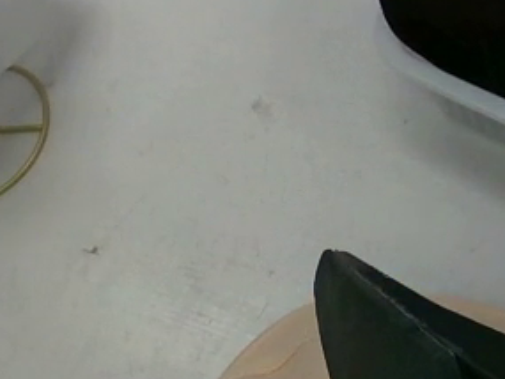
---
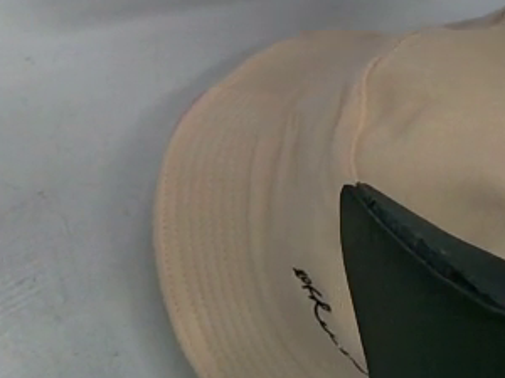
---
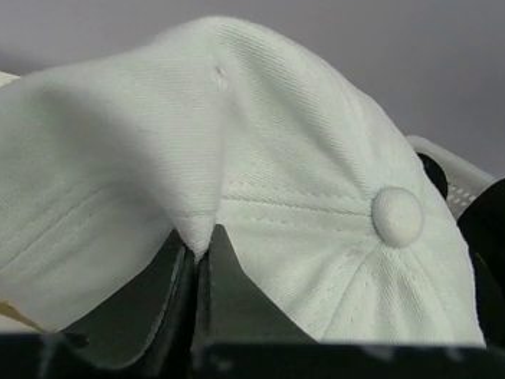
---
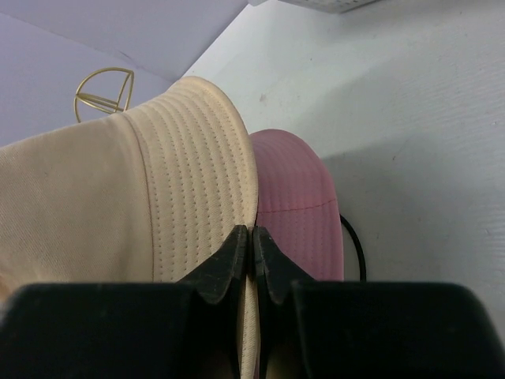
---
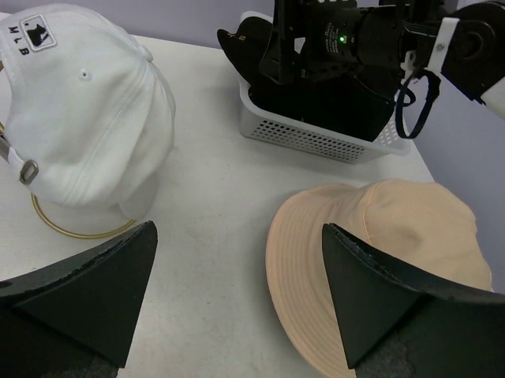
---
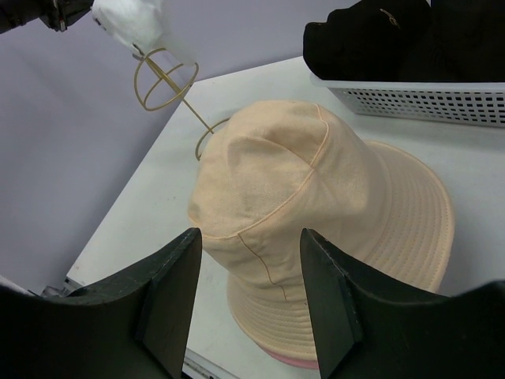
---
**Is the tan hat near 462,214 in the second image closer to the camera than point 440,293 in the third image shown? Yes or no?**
No.

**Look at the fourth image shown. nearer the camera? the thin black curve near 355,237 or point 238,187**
Point 238,187.

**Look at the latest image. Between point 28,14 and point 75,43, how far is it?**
14.0in.

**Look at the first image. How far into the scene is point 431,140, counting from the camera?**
20.4in.

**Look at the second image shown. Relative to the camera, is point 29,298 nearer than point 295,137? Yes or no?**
No.

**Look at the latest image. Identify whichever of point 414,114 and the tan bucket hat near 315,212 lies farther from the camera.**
Point 414,114.

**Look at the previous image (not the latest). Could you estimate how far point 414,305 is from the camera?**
2.6in.

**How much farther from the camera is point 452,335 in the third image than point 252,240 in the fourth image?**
1.2in.

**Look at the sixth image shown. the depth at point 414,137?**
18.6in.

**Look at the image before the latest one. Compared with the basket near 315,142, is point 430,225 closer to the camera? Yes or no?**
Yes.

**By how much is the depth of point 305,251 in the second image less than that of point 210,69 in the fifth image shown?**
14.3in.

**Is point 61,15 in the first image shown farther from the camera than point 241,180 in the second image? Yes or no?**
Yes.

